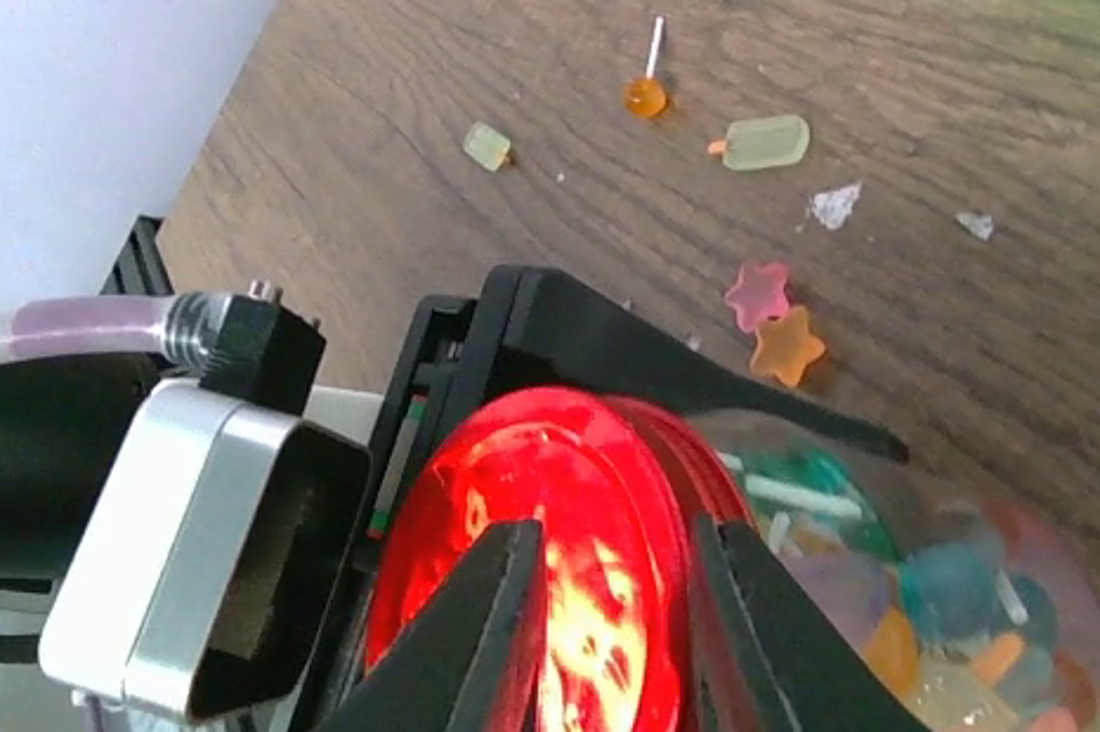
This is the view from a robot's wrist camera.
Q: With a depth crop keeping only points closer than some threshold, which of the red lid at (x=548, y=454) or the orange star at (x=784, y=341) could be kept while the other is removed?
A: The red lid
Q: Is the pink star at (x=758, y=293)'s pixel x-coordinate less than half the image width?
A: No
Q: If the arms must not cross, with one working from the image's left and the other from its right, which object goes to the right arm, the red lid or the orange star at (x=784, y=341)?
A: The orange star
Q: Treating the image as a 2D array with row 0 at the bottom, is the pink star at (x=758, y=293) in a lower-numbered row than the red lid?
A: No
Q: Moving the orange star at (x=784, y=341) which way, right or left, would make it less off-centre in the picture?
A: Left
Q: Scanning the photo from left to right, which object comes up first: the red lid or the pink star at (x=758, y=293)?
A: The red lid
